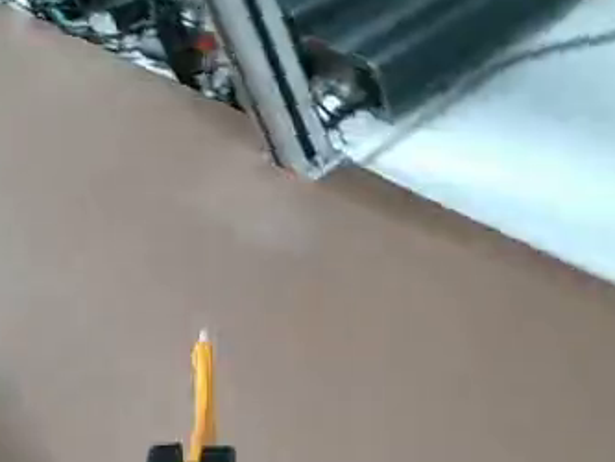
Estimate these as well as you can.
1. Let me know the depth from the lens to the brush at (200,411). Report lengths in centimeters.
I'd estimate 17.5 cm.
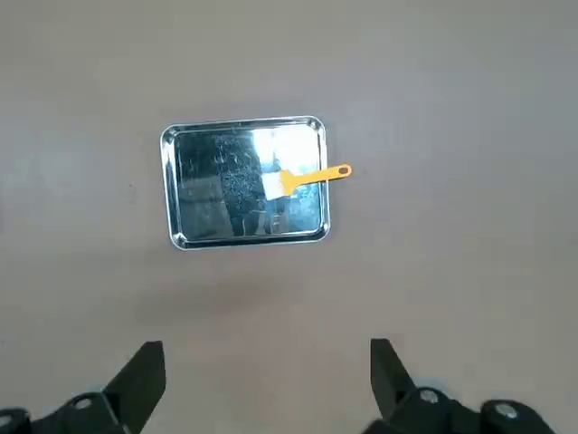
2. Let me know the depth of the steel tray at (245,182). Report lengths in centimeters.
I'd estimate 58.7 cm.
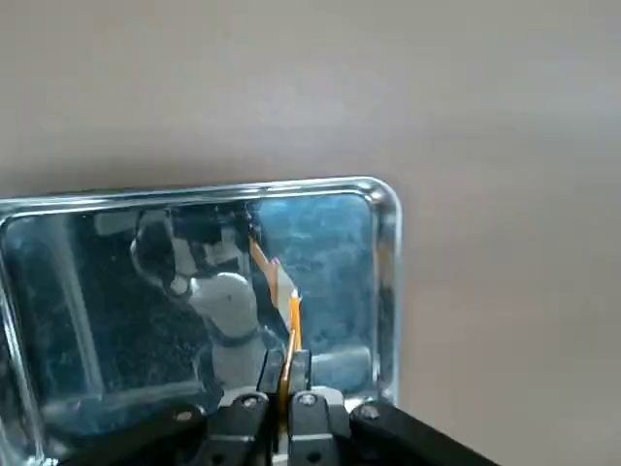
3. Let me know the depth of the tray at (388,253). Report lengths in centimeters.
I'd estimate 28.8 cm.
